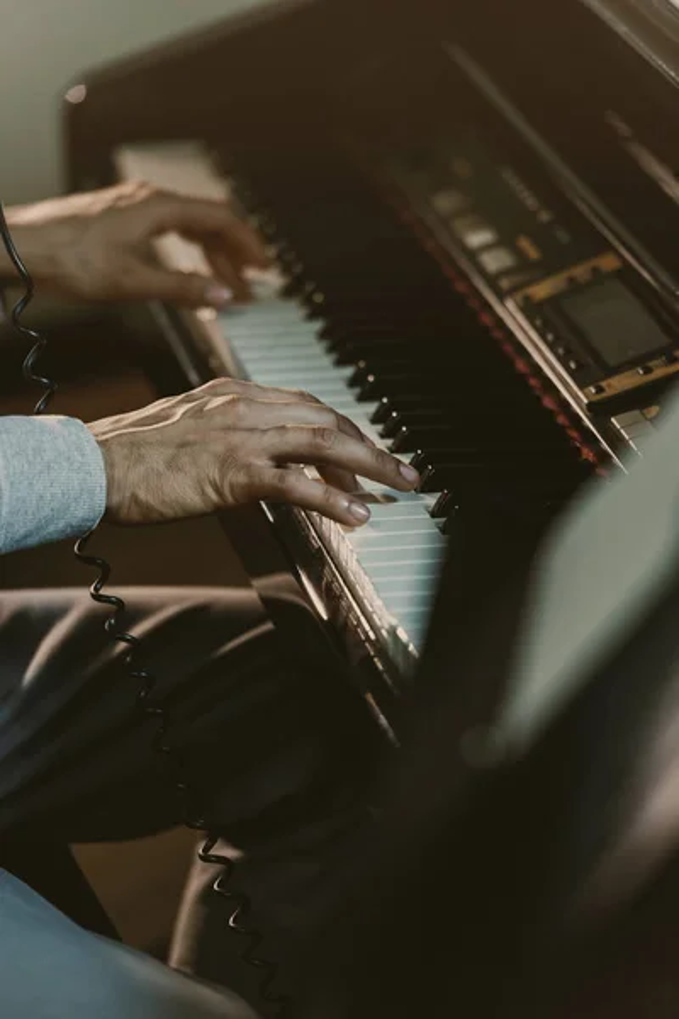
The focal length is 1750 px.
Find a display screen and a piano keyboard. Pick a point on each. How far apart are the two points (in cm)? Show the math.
Display screen: at (615, 323), depth ≈ 110.0 cm
Piano keyboard: at (375, 379), depth ≈ 115.7 cm
Offset across the image ≈ 15.3 cm
Depth offset = 115.7 − 110.0 = 5.7 cm
Total distance = √(offset across the image² + depth offset²) = √(15.3² + 5.7²) = 16.3 cm
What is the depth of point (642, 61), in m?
1.115
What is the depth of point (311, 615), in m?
1.065
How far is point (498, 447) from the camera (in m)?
1.084
